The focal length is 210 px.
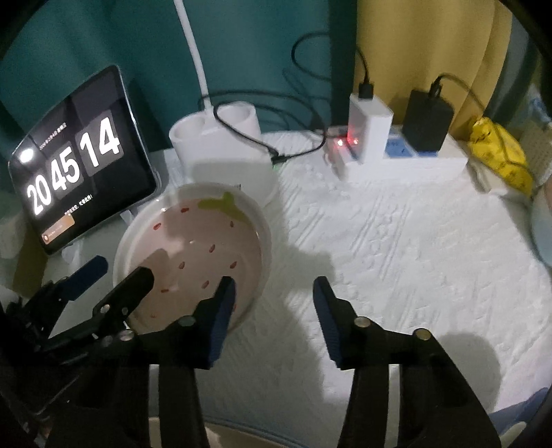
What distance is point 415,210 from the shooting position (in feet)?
0.60

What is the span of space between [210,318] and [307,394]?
10.6 cm

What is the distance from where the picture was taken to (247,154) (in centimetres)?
20.4

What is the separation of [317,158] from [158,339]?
0.23 metres

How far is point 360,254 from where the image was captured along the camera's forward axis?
170 mm

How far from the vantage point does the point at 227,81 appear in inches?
7.18

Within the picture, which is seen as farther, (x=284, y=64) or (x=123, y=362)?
(x=284, y=64)

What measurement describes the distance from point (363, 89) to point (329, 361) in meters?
0.23

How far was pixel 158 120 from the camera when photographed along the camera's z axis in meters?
0.22

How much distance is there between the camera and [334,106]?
0.760 ft

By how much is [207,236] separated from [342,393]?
0.17 m

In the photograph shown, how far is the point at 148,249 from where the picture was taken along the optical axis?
154mm

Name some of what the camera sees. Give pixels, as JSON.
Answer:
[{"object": "yellow bag", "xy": [500, 155]}]

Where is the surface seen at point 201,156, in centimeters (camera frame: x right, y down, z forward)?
(-7.0, -6.6, 19.2)

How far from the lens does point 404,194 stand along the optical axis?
0.636ft

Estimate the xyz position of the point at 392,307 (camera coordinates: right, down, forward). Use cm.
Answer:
(9.5, 6.6, 14.2)

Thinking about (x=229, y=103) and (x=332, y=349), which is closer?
(x=332, y=349)

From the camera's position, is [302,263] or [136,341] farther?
[302,263]
